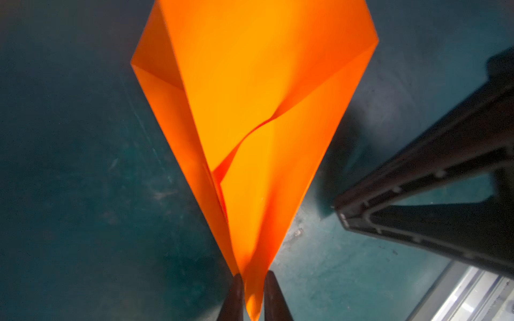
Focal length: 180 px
Prompt: How far does the hand need to go straight ahead to be even with the paper plane at pixel (264,111) (meters)?
Response: 0.015 m

Prompt: Which way should you move, and how far in each direction, so you point directly at the paper plane at pixel (264,111) (meters)?
Response: 0.005 m to the right, 0.075 m up

